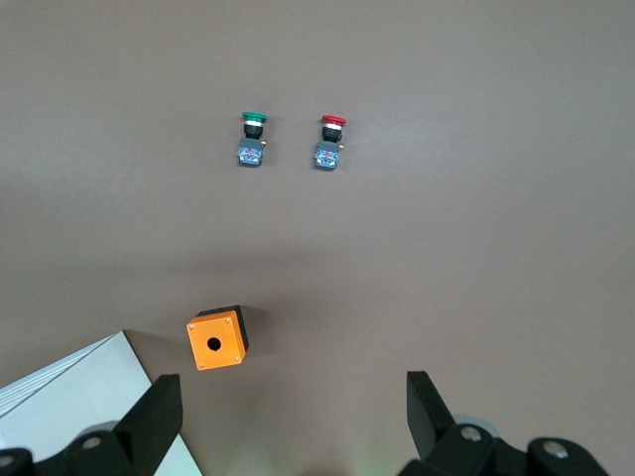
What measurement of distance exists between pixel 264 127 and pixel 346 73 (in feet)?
0.503

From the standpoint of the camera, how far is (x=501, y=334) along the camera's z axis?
25.62 inches

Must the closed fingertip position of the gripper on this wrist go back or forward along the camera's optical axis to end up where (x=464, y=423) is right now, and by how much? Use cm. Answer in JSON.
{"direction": "back", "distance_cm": 5.6}

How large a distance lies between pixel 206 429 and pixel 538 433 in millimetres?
591

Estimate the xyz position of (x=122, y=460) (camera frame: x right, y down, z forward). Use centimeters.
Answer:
(-4.9, 5.5, 9.4)

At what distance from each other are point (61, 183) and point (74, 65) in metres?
0.189

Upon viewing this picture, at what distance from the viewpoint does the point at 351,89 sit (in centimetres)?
59.9

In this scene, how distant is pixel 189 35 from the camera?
59.1cm

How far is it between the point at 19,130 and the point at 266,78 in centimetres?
41.1

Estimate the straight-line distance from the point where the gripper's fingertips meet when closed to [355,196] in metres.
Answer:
0.482

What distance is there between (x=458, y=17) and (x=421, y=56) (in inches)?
3.10

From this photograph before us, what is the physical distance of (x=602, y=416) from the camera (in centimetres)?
66.8

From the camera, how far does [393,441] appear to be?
0.683 metres

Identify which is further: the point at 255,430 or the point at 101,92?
the point at 255,430

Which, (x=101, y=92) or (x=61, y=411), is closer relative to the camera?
(x=61, y=411)

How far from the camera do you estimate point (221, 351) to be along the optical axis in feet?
1.955

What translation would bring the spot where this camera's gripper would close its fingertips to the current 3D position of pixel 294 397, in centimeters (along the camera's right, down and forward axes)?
(-3.4, 21.8, 51.0)

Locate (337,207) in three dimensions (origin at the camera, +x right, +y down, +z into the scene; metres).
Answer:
(0.029, -0.052, 0.626)

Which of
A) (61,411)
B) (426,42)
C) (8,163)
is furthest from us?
(8,163)

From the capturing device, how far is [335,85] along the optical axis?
1.966ft

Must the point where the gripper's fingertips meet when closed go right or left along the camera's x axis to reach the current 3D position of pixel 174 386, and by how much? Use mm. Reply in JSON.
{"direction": "left", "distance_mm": 44}

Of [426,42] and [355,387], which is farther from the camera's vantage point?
[355,387]

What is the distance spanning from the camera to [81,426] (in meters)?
0.488

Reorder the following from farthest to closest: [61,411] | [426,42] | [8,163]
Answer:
[8,163]
[426,42]
[61,411]

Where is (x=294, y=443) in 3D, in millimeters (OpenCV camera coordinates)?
(-46, 368, 687)

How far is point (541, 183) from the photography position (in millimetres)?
614

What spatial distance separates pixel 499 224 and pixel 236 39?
51.2 centimetres
